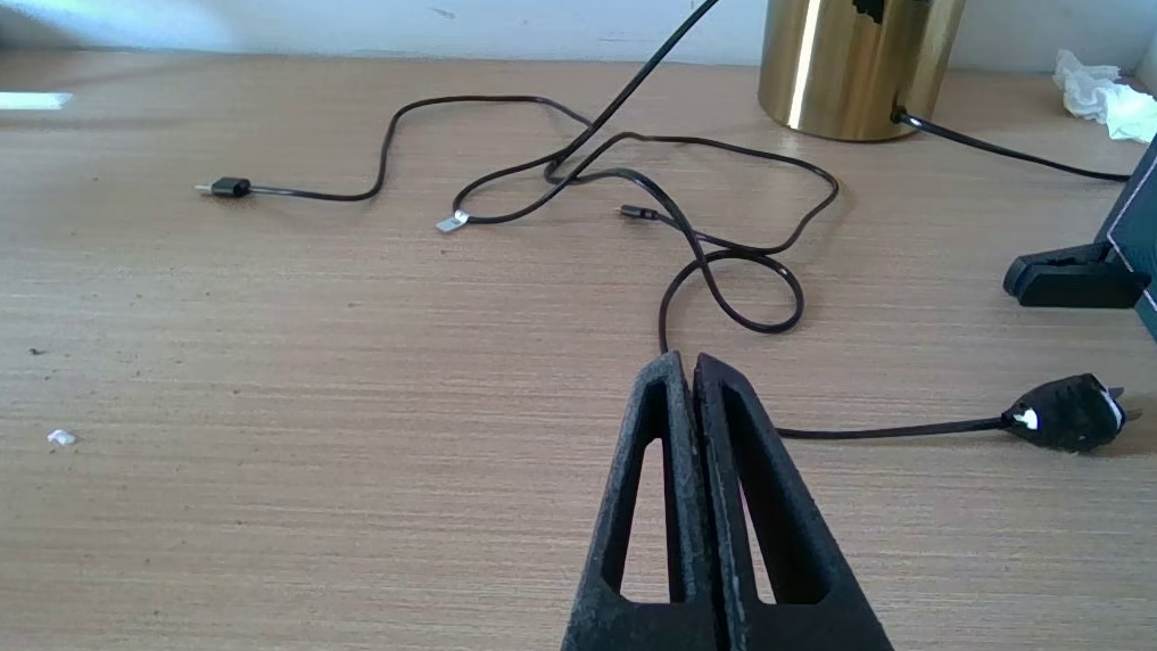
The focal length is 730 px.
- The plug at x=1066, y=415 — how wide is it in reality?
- About 42 millimeters.
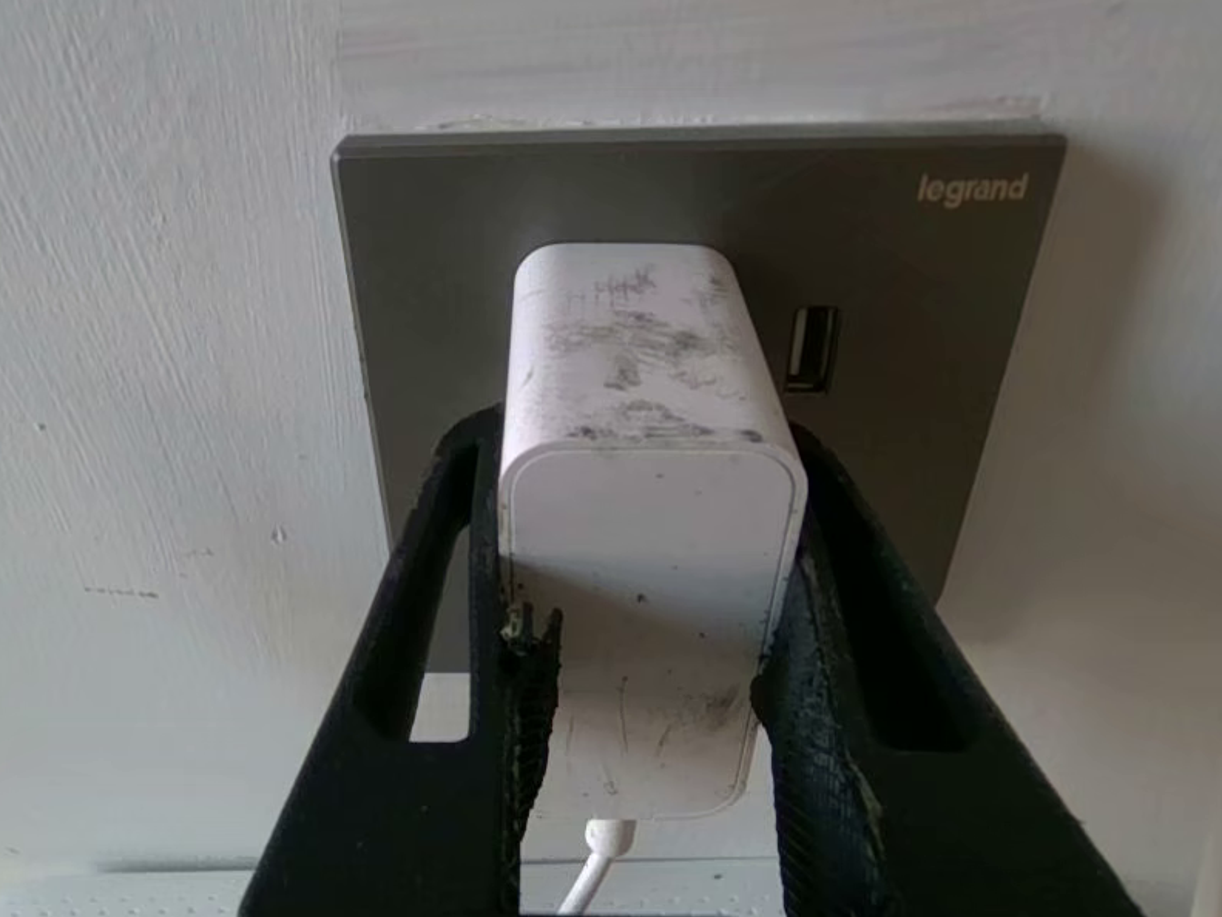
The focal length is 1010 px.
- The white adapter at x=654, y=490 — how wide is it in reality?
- About 29 millimeters.
